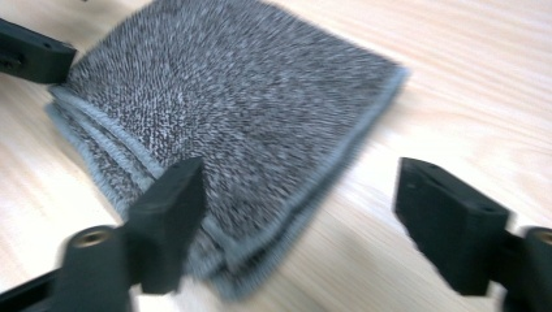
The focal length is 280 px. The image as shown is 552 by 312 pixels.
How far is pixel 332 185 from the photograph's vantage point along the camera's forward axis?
0.442 ft

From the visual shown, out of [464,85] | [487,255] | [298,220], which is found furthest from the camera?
[464,85]

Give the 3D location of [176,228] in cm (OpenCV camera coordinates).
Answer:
(-2.4, 1.8, 6.8)

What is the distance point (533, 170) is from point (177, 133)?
17.1cm

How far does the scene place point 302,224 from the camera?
0.12 m

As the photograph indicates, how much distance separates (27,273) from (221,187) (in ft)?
0.30

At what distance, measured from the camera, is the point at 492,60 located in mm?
167

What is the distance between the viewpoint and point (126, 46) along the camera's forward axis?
16.3cm

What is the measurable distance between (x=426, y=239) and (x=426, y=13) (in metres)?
0.17

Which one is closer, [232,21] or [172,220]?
[172,220]

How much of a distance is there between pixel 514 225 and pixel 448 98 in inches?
2.81

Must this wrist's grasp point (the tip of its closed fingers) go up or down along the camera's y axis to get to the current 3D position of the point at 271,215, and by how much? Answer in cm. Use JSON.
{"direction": "down", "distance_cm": 1.9}

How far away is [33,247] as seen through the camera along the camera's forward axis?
127mm

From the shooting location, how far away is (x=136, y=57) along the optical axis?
6.33 inches

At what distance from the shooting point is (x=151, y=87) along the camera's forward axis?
153 mm

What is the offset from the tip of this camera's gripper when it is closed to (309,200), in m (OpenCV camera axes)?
(0.006, 0.014, 0.016)

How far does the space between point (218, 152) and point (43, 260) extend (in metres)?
0.09

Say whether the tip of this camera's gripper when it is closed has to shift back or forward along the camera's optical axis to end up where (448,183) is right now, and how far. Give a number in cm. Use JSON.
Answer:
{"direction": "back", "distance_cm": 3.9}

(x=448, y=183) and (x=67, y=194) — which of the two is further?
(x=67, y=194)

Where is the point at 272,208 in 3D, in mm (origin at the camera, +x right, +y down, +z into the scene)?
(-1, 23, 121)

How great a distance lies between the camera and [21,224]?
0.13 m

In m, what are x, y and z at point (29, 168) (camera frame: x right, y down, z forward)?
(-0.129, 0.007, 0.147)

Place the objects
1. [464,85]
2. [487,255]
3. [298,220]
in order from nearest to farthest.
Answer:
[487,255] → [298,220] → [464,85]

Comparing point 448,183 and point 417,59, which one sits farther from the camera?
point 417,59

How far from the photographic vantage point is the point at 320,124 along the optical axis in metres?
0.14

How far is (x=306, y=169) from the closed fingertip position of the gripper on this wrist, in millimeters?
17

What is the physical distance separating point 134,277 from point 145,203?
0.056 feet
